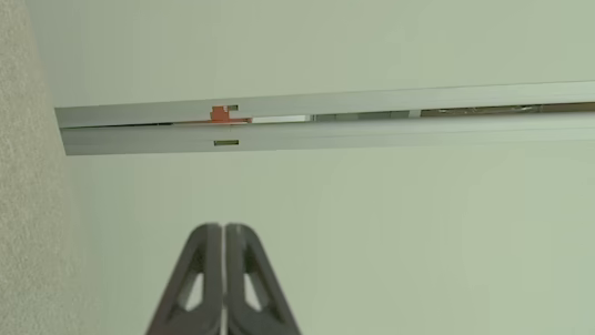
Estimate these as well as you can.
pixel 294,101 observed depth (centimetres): 72.8
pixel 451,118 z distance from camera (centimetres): 75.5
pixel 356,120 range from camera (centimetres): 75.2
